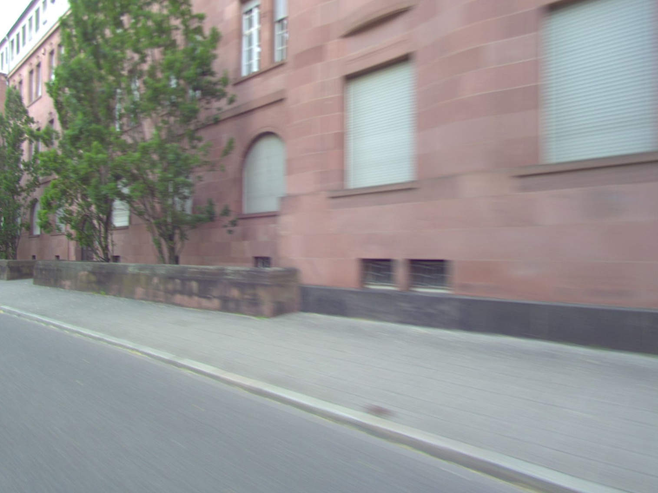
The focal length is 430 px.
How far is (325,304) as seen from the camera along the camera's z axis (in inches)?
341

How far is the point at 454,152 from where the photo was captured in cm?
720

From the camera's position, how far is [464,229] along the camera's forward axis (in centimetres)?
703

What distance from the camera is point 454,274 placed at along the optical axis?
760 cm

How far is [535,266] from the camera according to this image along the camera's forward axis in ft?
21.1

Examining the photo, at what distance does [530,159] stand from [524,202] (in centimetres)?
67

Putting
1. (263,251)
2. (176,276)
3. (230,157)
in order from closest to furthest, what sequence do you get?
(176,276) → (263,251) → (230,157)

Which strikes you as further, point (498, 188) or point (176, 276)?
point (176, 276)

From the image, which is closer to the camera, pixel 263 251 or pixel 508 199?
pixel 508 199

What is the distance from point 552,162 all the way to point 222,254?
10.3m

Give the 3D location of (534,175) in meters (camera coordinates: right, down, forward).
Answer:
(2.88, -0.98, 6.38)

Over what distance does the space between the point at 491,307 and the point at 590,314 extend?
122 centimetres

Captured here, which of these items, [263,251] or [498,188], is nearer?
[498,188]

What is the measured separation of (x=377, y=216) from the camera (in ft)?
26.4

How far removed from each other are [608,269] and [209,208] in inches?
385

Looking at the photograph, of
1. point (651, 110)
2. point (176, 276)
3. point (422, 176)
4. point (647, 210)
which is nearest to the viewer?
point (647, 210)

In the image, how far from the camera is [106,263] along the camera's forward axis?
1635 cm

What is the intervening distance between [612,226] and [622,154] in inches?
35.8

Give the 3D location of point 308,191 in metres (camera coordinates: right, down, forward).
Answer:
(-0.44, -1.13, 9.16)

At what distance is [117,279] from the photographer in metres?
12.8

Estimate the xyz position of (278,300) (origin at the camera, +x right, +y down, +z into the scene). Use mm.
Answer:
(-1025, 1063, 8667)

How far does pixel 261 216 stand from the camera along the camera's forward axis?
12.9m

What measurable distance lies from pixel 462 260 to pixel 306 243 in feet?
11.0
